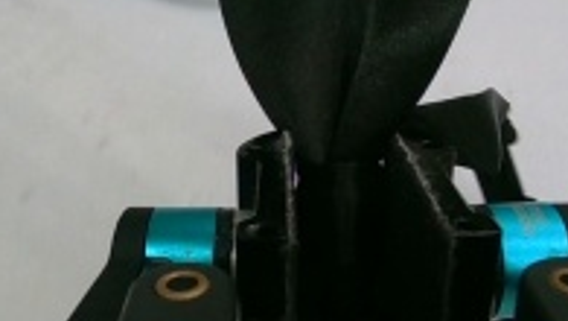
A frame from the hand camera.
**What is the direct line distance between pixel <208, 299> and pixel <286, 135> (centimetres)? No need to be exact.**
4 centimetres

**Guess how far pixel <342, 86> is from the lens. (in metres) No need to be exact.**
0.10 metres

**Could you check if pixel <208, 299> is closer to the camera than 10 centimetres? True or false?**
true

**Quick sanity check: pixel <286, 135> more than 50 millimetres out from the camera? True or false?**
true

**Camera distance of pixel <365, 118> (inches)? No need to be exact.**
4 inches

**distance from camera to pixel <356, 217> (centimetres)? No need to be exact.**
10 centimetres

